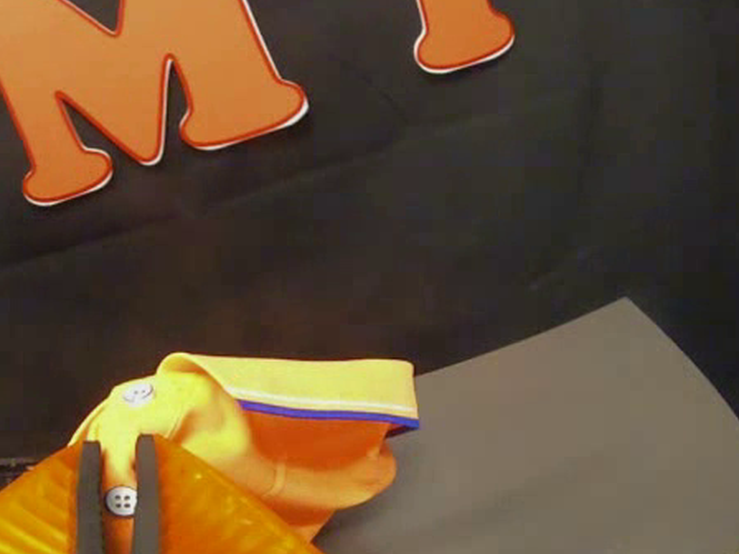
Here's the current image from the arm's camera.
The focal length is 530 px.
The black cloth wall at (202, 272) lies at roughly 683mm from the camera.
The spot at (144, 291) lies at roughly 669mm from the camera.
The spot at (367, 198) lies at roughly 700mm from the camera.
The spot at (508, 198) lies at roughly 772mm from the camera.
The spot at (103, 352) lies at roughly 706mm from the camera.
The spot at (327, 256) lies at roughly 728mm from the camera.
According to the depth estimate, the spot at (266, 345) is 781mm from the camera.
